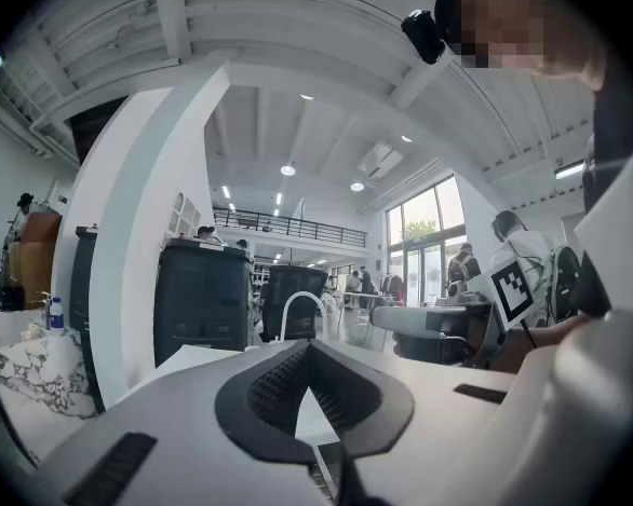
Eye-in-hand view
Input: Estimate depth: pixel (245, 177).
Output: Maybe 225 in.
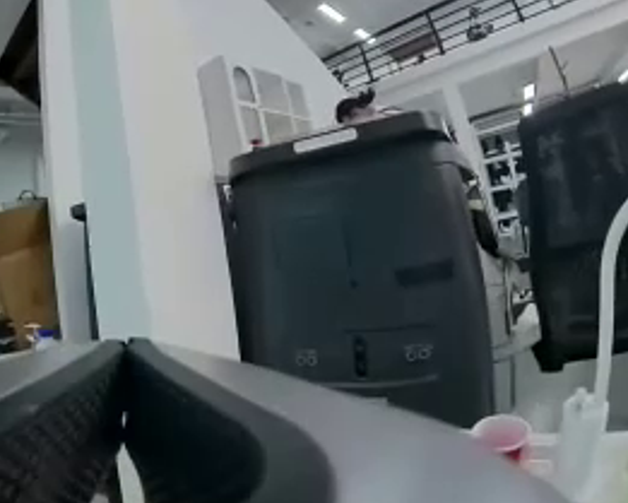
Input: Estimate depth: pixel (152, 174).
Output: Maybe 26 in.
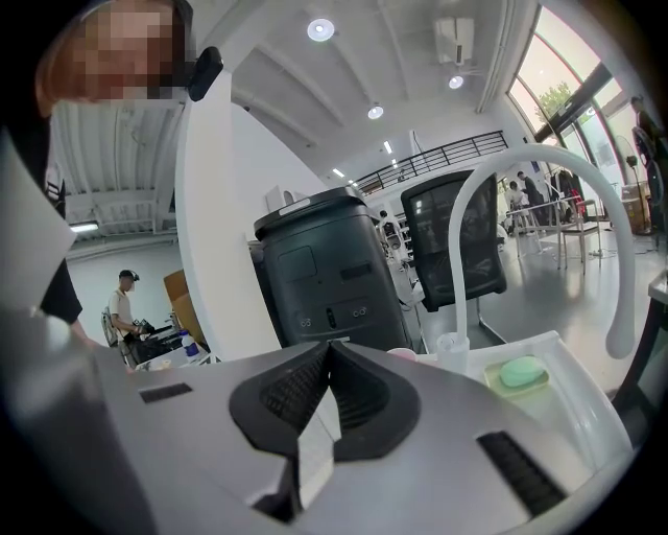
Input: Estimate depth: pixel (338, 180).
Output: Maybe 238 in.
